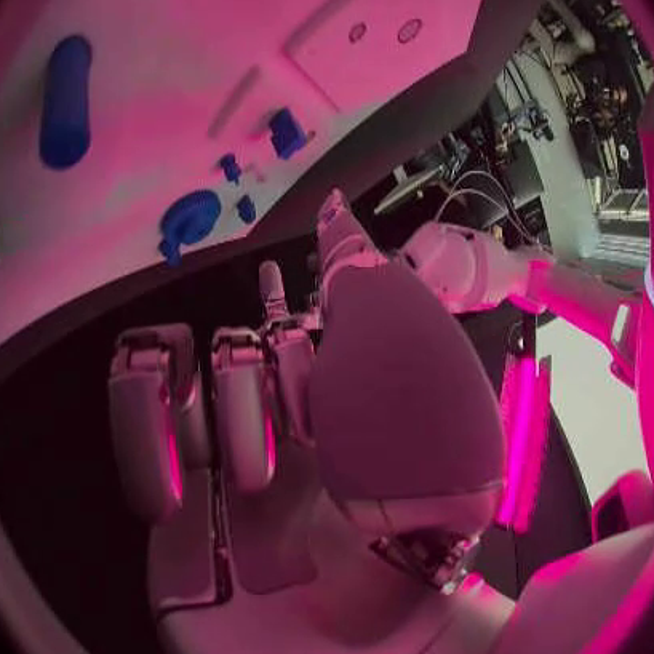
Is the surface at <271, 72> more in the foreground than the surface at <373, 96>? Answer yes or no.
yes

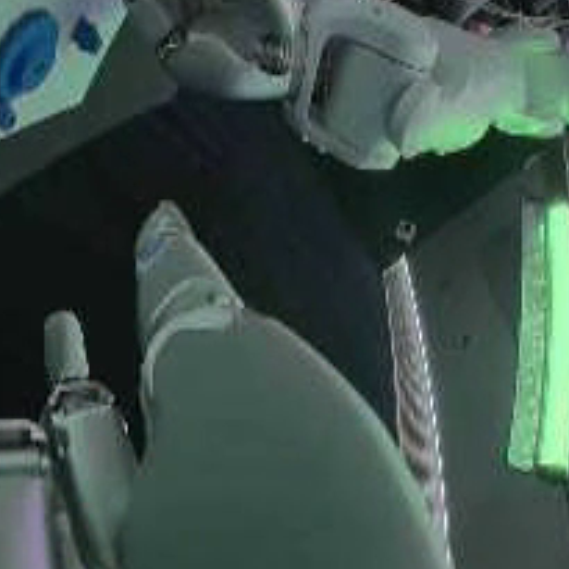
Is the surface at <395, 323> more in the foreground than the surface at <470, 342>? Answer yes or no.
no

